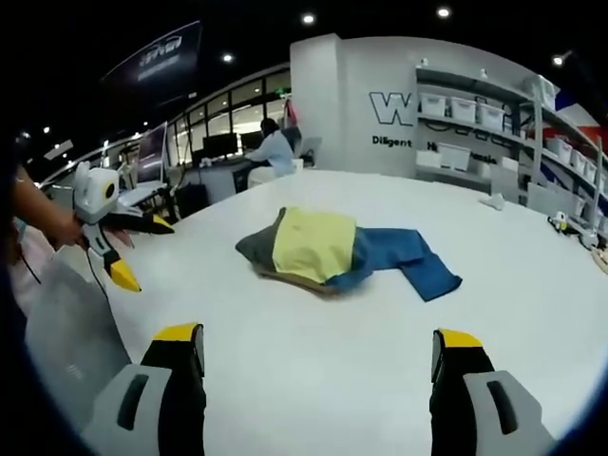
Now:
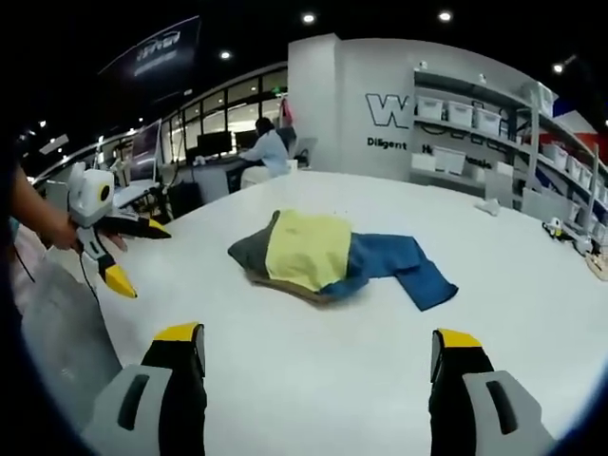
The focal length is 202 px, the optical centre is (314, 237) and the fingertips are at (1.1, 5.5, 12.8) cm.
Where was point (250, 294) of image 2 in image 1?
[257, 287]
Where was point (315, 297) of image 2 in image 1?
[321, 289]
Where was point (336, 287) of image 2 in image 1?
[340, 278]
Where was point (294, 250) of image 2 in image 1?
[300, 244]
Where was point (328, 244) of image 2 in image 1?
[332, 239]
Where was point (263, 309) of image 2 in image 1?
[270, 301]
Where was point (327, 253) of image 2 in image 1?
[331, 247]
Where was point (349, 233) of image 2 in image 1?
[353, 227]
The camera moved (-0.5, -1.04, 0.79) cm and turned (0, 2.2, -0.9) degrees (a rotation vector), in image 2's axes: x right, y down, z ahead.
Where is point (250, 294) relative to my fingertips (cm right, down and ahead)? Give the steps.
In image 1: (257, 287)
Lens distortion: small
Corrected for the turn = (257, 287) rotated by (0, -2.2, 0.9) degrees = (248, 287)
Parallax in y = 287 - 294 = -7 px, too small to triangulate
Estimated depth ~ 29.0 cm
Right of the camera ~ -9.9 cm
Down from the camera ~ 8.7 cm
From the fingertips = (right, down, depth) - fingertips = (-9.9, 8.7, 29.0) - (1.1, 5.5, 12.8) = (-11.0, 3.2, 16.2) cm
Would closing now pinch that exact spot? no
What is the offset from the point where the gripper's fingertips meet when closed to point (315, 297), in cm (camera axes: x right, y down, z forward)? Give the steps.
In image 1: (321, 289)
Lens distortion: small
Corrected for the turn = (321, 289) rotated by (0, -2.2, 0.9) degrees = (312, 289)
Parallax in y = 289 - 297 = -8 px, too small to triangulate
Estimated depth ~ 27.8 cm
Right of the camera ~ 0.1 cm
Down from the camera ~ 8.6 cm
From the fingertips = (right, down, depth) - fingertips = (0.1, 8.6, 27.8) - (1.1, 5.5, 12.8) = (-1.0, 3.1, 15.0) cm
Would closing now pinch that exact spot? no
